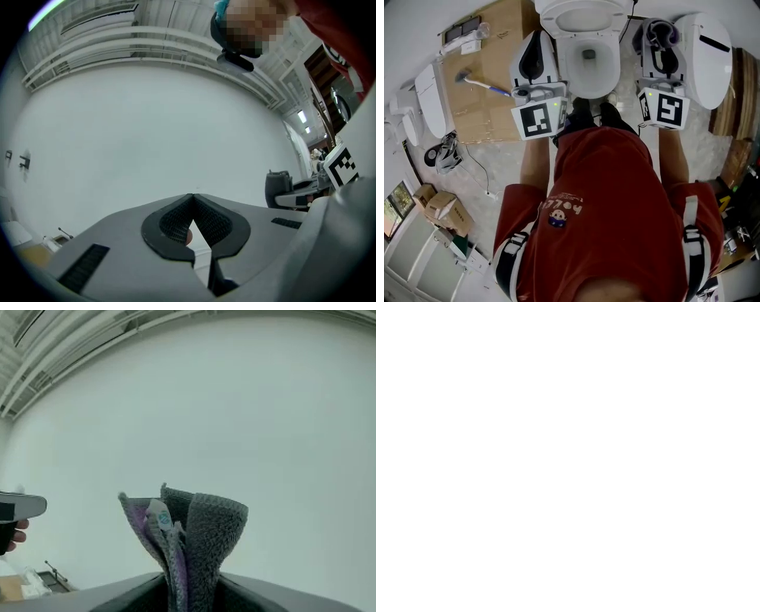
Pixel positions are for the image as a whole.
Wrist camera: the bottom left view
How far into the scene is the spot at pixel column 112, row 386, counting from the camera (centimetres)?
106.5

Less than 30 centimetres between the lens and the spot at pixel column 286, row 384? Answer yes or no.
no

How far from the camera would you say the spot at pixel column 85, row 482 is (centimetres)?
75.3

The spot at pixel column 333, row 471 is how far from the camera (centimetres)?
42.2

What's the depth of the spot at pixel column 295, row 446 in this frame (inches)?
19.8

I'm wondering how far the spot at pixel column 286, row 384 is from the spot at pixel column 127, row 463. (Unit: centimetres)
80.4

